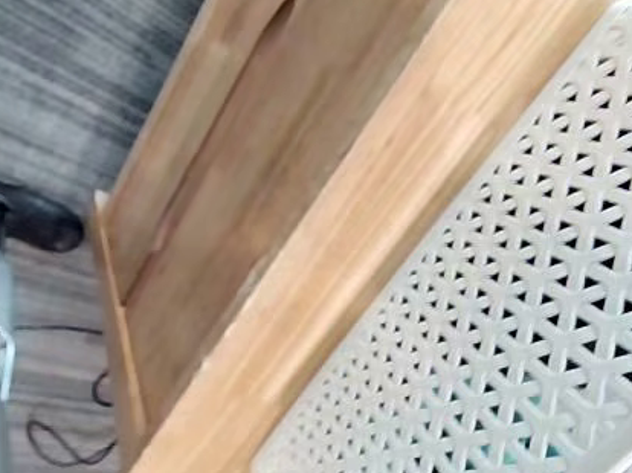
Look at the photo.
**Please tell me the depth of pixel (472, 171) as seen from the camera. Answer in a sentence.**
Pixel (472, 171) is at a depth of 0.248 m.

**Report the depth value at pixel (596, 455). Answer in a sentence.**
Pixel (596, 455) lies at roughly 0.155 m from the camera.

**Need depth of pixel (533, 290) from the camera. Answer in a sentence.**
The distance between the camera and pixel (533, 290) comes out to 0.195 m.

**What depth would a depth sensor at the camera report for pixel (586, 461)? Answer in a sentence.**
Pixel (586, 461) lies at roughly 0.156 m from the camera.

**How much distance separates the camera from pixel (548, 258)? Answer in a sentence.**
The image puts pixel (548, 258) at a depth of 0.198 m.

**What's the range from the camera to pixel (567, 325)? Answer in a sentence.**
From the viewpoint of this photo, pixel (567, 325) is 0.180 m away.

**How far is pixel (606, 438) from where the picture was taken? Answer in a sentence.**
The distance from the camera to pixel (606, 438) is 0.155 m.

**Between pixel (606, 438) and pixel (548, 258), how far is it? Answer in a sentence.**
The vector from pixel (548, 258) to pixel (606, 438) has a length of 0.070 m.

